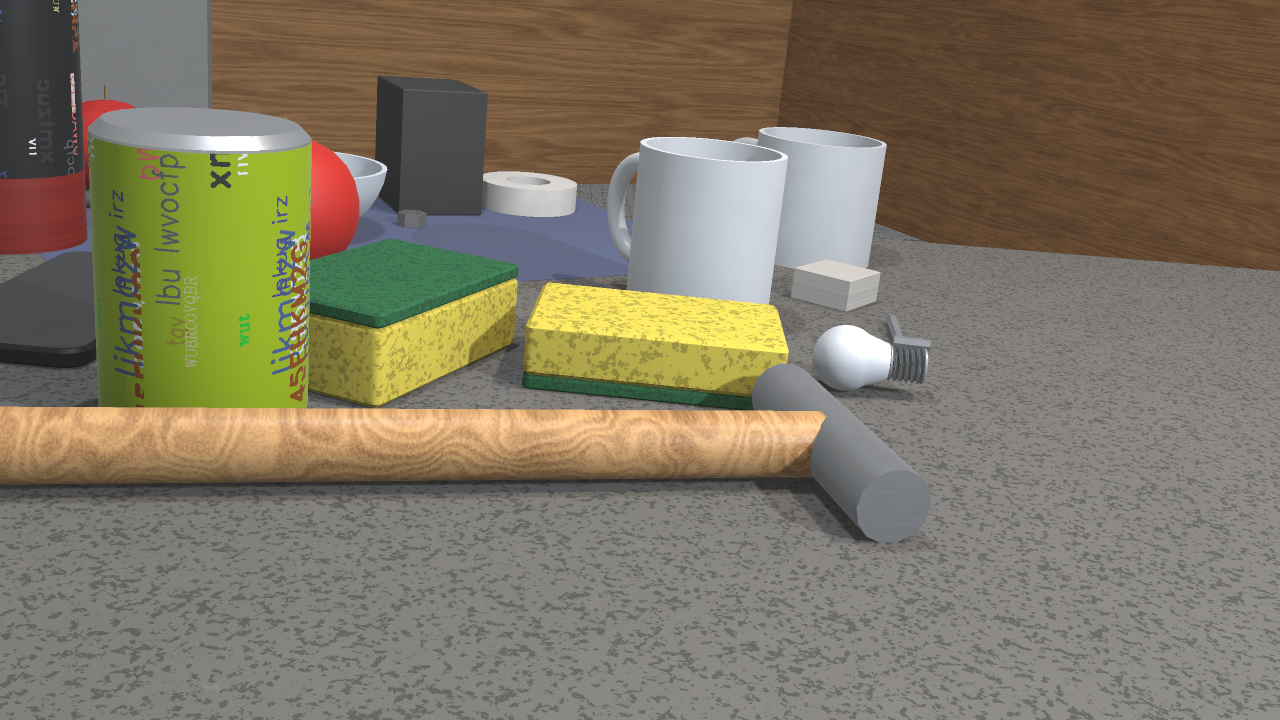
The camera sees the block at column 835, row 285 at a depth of 28 inches.
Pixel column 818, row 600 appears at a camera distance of 15 inches.
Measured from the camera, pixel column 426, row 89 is 32 inches away.
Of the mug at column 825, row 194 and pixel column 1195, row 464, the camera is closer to pixel column 1195, row 464.
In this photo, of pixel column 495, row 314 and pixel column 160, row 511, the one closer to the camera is pixel column 160, row 511.
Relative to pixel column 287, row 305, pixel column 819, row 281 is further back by 11 inches.
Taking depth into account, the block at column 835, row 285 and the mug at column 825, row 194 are 4 inches apart.
